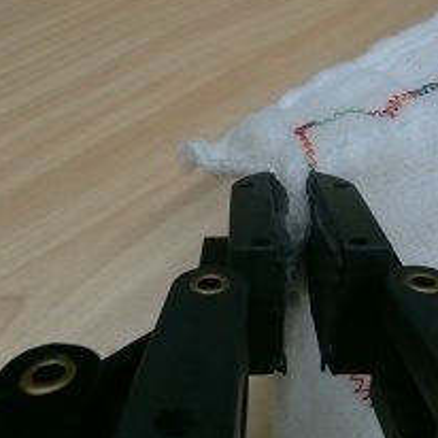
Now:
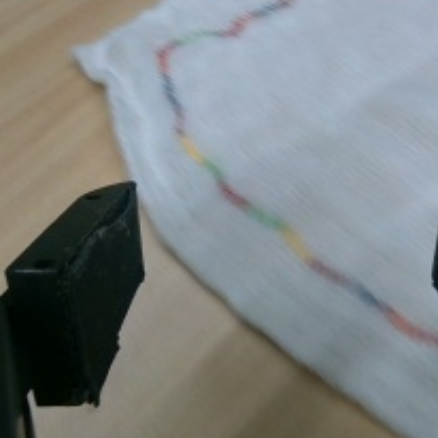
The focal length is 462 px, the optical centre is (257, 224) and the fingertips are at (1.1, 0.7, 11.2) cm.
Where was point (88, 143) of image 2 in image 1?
[160, 275]
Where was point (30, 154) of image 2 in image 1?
[94, 281]
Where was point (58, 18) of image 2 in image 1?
[139, 119]
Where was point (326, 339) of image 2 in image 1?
out of view
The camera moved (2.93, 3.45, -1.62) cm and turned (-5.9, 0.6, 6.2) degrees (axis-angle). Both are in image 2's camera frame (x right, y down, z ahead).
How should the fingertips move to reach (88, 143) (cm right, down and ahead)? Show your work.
In image 1: (160, 275)
Lens distortion: small
Corrected for the turn = (160, 275) rotated by (5.9, -0.6, -6.2) degrees = (159, 238)
Disparity in y = 238 - 143 = 95 px
Pixels from centre = 238 - 224 = 14 px
Depth = (focal length × move down - pixels from centre × move ahead) / disparity = (462 × 3.45 - 14 × (-1.62)) / 95 = (1593.9 - (-22.68)) / 95 = 1616.58 / 95 = 17.0 cm
Right of the camera = (x - centre x) × depth / focal length = (88 - 257) × 17.0 / 462 = -6.2 cm
Down from the camera = (y - centre y) × depth / focal length = (143 - 224) × 17.0 / 462 = -3.0 cm
Offset = (right, down, depth) - fingertips = (-6.2, -3.0, 17.0) - (1.1, 0.7, 11.2) = (-7.3, -3.7, 5.8) cm
Between the fingers? no
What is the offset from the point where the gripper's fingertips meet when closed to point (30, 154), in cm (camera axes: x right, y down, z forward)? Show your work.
In image 1: (94, 281)
Lens distortion: small
Corrected for the turn = (94, 281) rotated by (5.9, -0.6, -6.2) degrees = (95, 251)
Disparity in y = 251 - 154 = 97 px
Pixels from centre = 251 - 224 = 27 px
Depth = (focal length × move down - pixels from centre × move ahead) / disparity = (462 × 3.45 - 27 × (-1.62)) / 97 = (1593.9 - (-43.74)) / 97 = 1637.64 / 97 = 16.9 cm
Right of the camera = (x - centre x) × depth / focal length = (30 - 257) × 16.9 / 462 = -8.3 cm
Down from the camera = (y - centre y) × depth / focal length = (154 - 224) × 16.9 / 462 = -2.6 cm
Offset = (right, down, depth) - fingertips = (-8.3, -2.6, 16.9) - (1.1, 0.7, 11.2) = (-9.4, -3.3, 5.7) cm
Between the fingers? no
